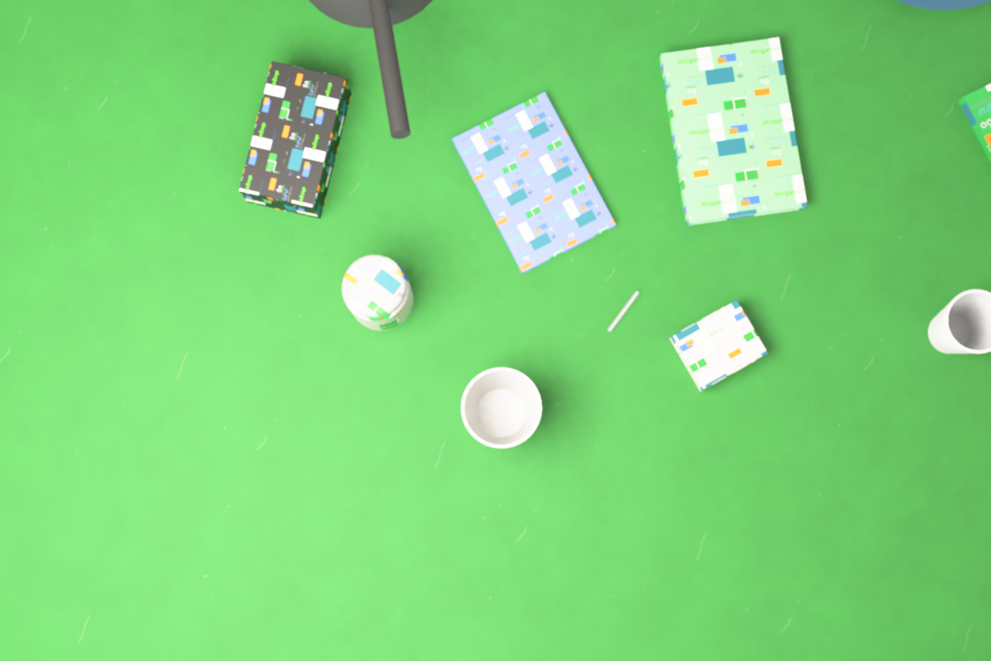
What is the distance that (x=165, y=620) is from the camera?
1.756 m

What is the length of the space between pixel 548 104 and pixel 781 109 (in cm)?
27.4

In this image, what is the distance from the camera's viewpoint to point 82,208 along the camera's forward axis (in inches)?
71.44

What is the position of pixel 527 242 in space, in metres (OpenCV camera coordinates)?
(0.038, -0.103, 1.800)

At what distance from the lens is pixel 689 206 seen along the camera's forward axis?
1.797 meters

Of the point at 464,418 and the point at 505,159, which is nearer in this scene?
the point at 464,418

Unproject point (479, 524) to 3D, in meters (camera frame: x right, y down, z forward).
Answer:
(-0.018, 0.222, 1.769)

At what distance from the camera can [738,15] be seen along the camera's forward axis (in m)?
1.843

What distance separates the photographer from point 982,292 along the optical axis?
1696 millimetres

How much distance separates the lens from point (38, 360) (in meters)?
1.793

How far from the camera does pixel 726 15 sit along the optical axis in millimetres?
1843

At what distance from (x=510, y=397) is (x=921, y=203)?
535mm

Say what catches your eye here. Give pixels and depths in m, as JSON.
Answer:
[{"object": "box", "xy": [718, 345], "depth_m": 1.766}]

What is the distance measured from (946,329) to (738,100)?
0.362m

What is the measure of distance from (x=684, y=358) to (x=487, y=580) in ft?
1.114

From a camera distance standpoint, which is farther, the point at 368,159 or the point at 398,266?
the point at 368,159

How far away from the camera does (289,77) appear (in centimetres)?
176.3
